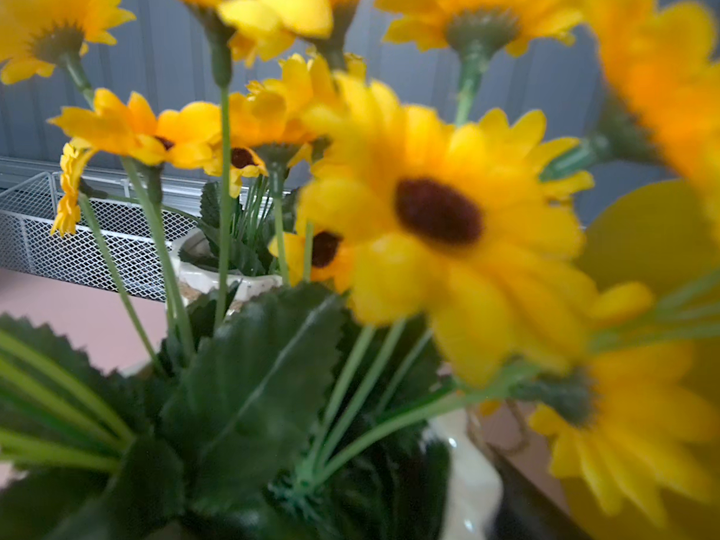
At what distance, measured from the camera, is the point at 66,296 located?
285 mm

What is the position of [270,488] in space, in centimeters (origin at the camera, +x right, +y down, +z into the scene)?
(-1.9, 4.1, 8.1)

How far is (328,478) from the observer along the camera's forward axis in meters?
0.09

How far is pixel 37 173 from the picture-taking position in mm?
404

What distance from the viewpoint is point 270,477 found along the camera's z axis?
0.269 feet

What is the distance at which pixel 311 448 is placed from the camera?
0.09 meters

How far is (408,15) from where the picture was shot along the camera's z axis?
9.6cm

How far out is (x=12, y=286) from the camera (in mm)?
285

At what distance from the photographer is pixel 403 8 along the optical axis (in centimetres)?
9.5

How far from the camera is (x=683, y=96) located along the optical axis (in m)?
0.07
